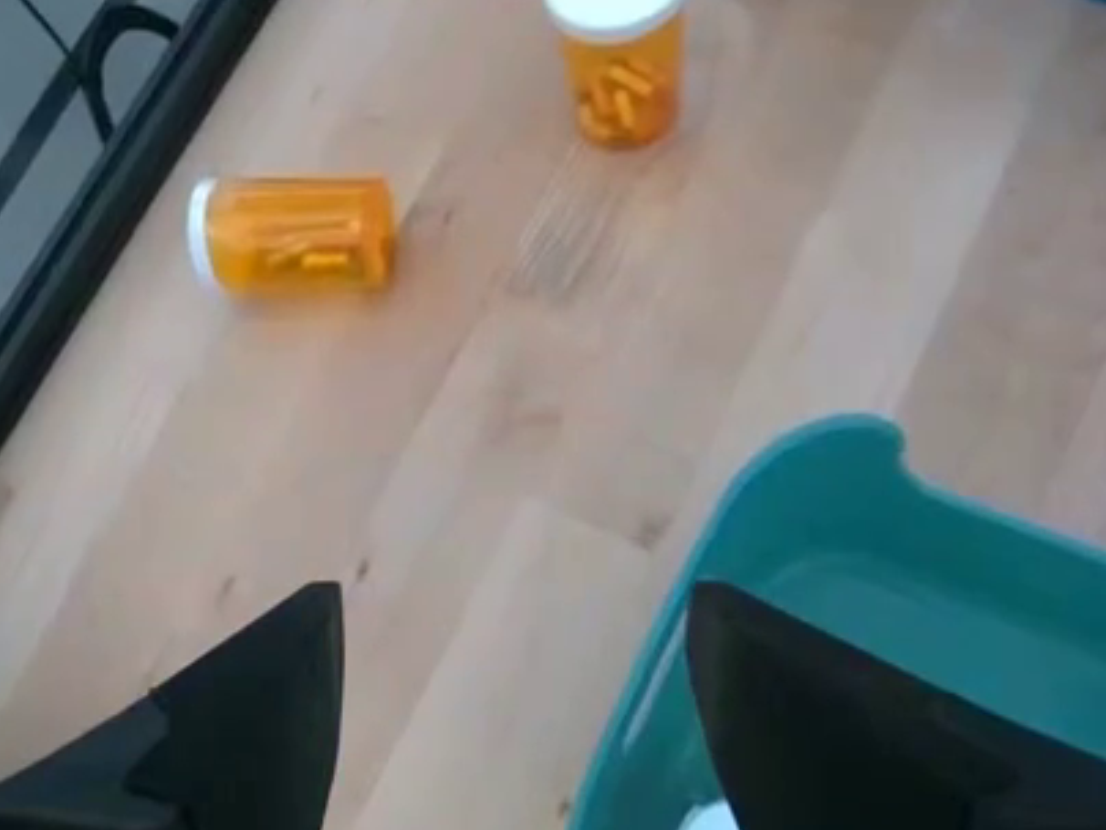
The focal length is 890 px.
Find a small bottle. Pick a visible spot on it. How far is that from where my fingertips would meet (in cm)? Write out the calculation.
Where the fingertips would meet: at (521, 625), depth ≈ 11.0 cm
Small bottle: at (636, 102), depth ≈ 30.5 cm
Ahead = object depth − fingertip depth = 30.5 − 11.0 = 19.5 cm
Right of the fingertips ≈ 5.8 cm
Down from the fingertips ≈ -14.6 cm
Total distance = √(ahead² + right² + down²) = √(19.5² + 5.8² + (-14.6)²) = 25.0 cm
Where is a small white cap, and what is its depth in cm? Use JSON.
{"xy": [203, 187], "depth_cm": 31.5}
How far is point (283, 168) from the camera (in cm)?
36.4
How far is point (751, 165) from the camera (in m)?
0.310
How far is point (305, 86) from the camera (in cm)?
37.3
